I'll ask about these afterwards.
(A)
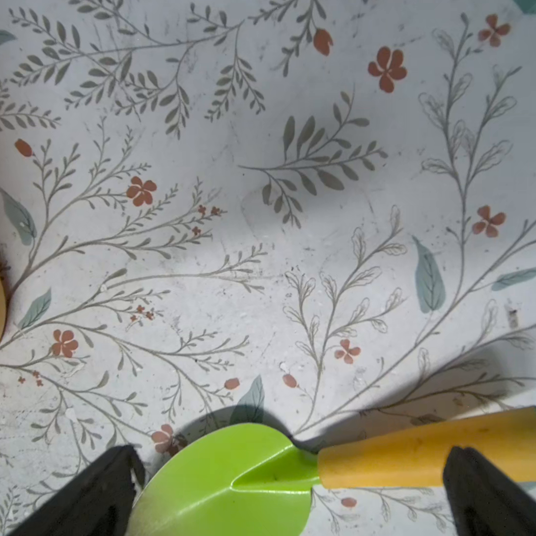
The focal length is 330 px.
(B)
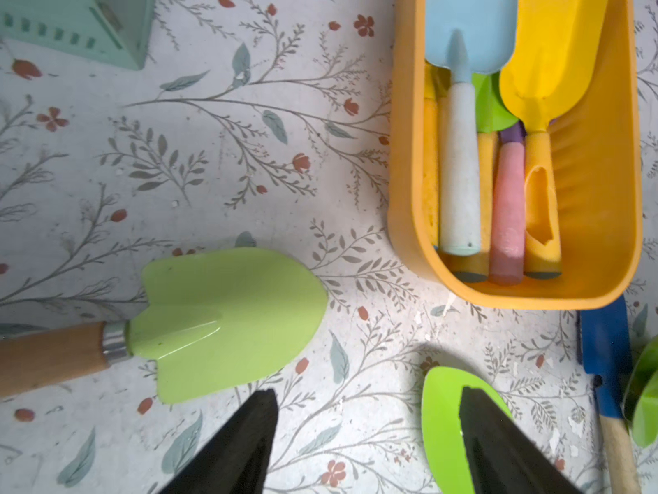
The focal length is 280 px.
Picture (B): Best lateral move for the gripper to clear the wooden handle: right.
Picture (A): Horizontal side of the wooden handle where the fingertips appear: left
